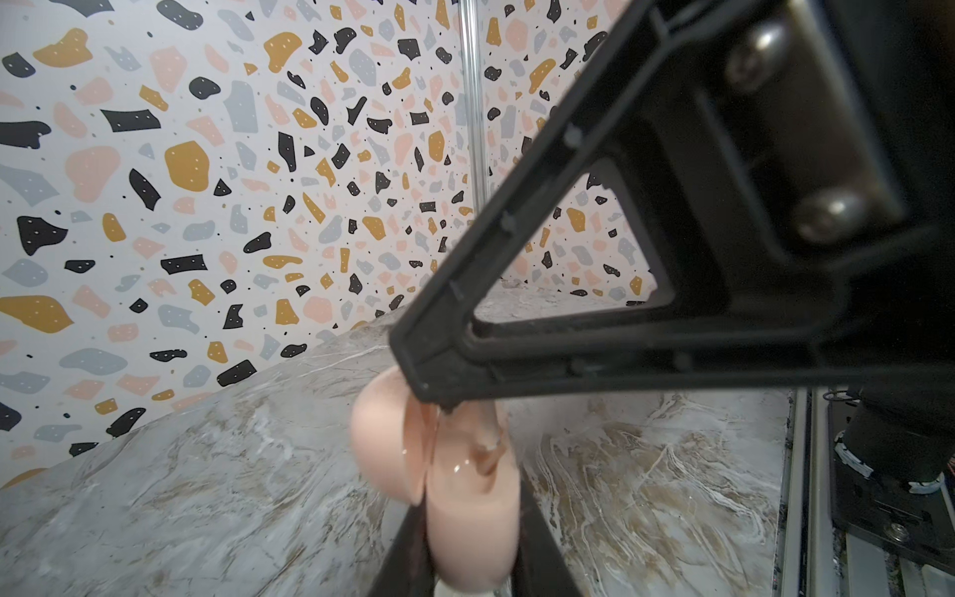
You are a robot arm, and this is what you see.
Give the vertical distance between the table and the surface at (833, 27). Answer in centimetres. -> 32.1 centimeters
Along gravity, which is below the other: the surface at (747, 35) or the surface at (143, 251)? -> the surface at (143, 251)
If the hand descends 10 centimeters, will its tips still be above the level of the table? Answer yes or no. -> yes
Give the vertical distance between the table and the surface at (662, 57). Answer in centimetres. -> 32.0 centimeters
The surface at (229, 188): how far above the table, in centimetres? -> 28.9 centimeters
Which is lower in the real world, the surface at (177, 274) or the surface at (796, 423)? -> the surface at (796, 423)
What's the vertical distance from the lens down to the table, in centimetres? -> 31.2 centimeters
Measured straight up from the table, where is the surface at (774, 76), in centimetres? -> 31.7 centimeters
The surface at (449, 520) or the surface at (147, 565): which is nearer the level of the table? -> the surface at (147, 565)
